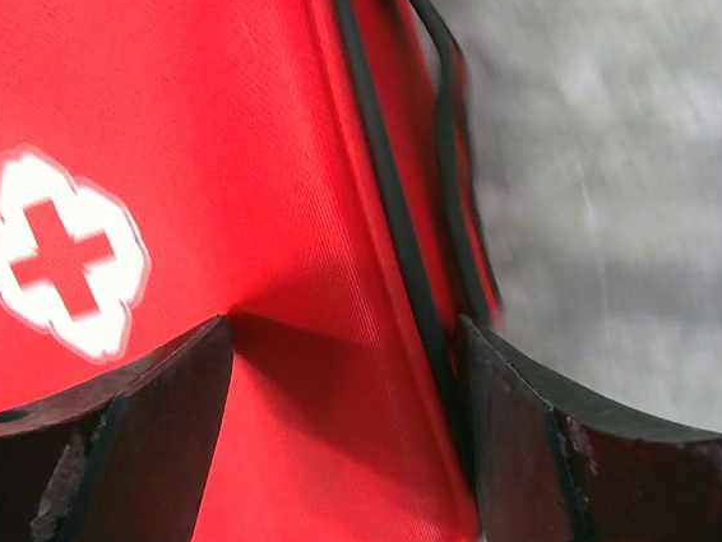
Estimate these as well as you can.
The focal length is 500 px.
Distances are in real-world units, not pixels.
Calculate the distance from pixel 352,174 to pixel 23,148.
Approximately 105 mm.
Which is more close to camera, pixel 23,148 or pixel 413,392?
Pixel 413,392.
depth of pixel 211,277 relative to pixel 352,174, how much more
Approximately 24 mm.
